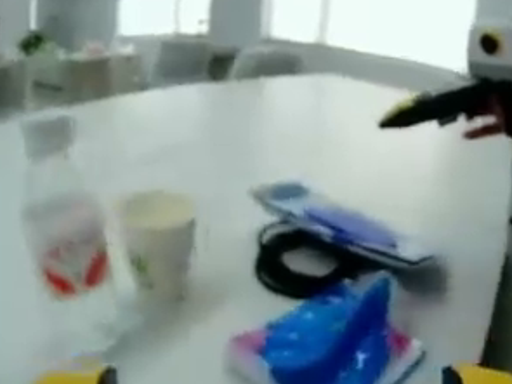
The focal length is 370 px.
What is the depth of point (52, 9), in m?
4.770
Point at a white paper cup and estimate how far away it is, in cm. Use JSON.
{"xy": [160, 219], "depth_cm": 28.3}
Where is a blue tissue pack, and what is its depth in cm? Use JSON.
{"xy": [325, 364], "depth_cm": 23.0}
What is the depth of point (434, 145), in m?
0.890
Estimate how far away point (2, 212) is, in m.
0.408
